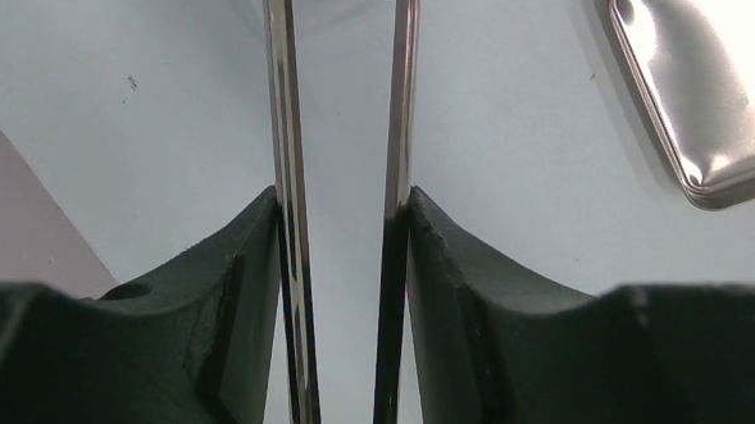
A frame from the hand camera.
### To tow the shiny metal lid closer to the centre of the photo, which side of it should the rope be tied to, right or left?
left

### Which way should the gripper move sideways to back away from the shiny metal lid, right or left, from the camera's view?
left

